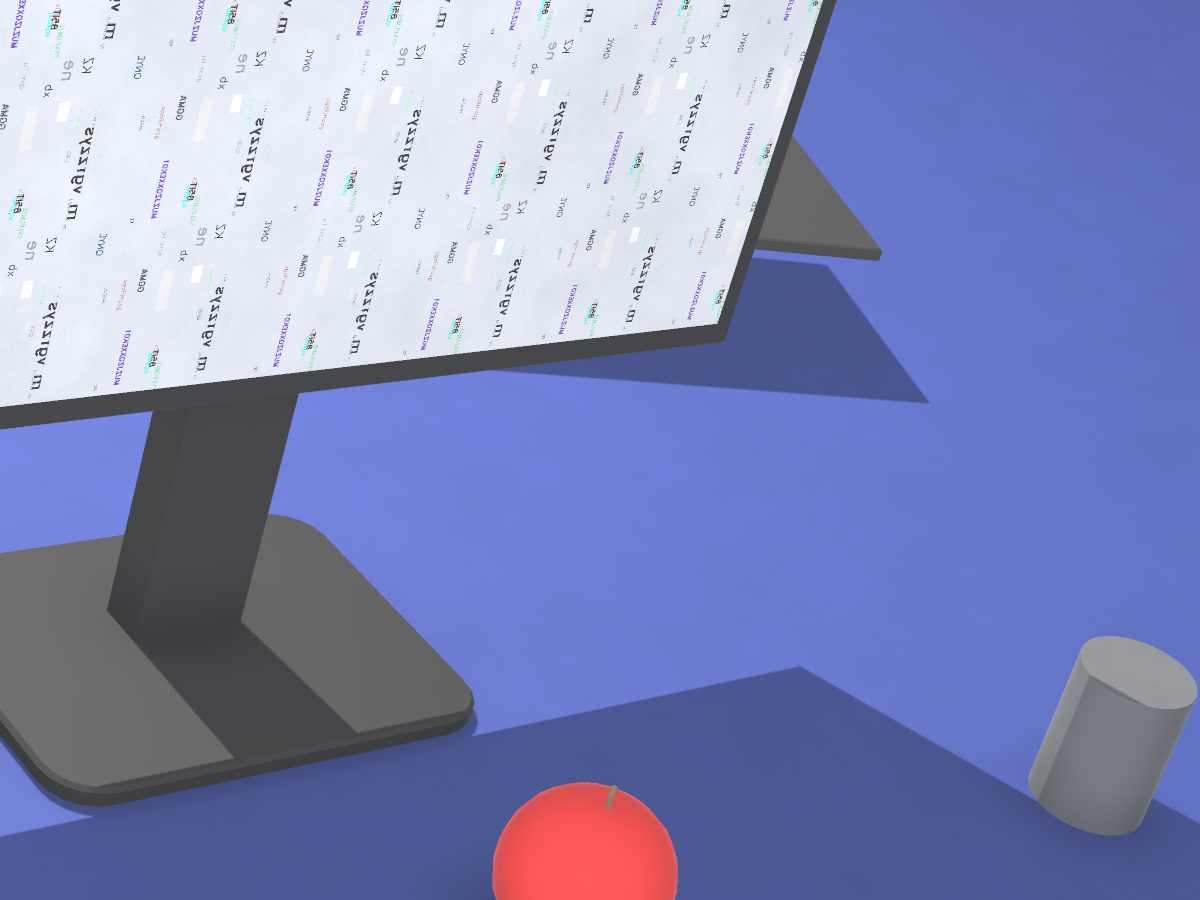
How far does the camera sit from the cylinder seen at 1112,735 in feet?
4.7 feet
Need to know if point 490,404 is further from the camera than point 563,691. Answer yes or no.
Yes
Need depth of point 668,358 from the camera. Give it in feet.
5.8 feet
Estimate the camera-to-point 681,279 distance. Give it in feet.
4.7 feet
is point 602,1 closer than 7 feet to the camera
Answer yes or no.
Yes
